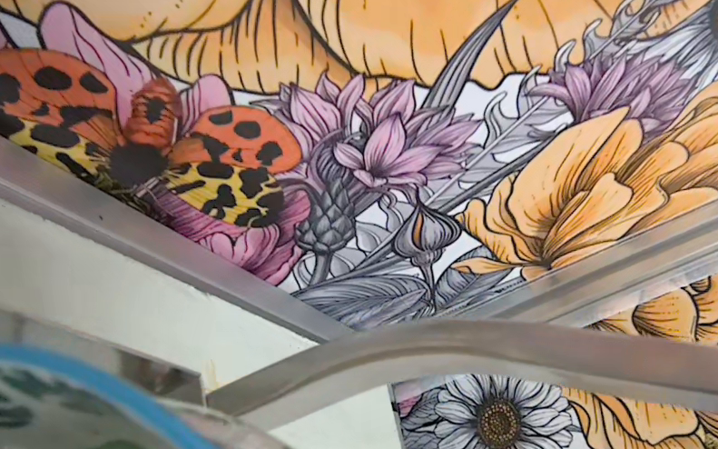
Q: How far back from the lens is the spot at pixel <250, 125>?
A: 29.9cm.
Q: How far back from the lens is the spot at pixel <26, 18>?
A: 23.9cm.
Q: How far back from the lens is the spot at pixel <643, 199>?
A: 43.5cm.
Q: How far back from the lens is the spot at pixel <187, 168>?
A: 31.3cm.
